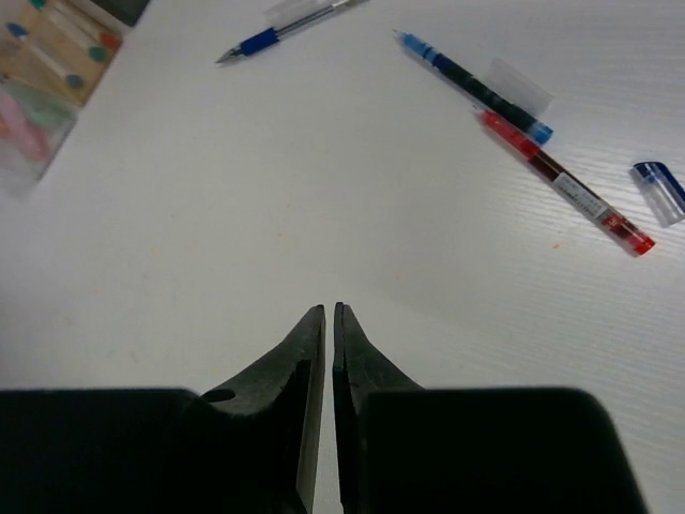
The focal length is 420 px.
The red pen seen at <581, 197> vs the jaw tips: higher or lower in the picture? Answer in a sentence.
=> The red pen seen at <581, 197> is higher in the picture.
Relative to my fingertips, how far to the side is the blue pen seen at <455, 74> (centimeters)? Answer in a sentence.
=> My estimate is 7.3 centimetres to the right.
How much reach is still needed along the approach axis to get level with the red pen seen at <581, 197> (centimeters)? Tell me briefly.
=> Something like 9.0 centimetres.
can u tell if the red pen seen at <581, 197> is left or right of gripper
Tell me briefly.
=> Right for the red pen seen at <581, 197>.
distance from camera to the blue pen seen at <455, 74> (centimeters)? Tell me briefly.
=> Somewhere near 25.6 centimetres.
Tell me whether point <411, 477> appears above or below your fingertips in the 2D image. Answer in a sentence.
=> Point <411, 477> appears below the fingertips in the 2D image.
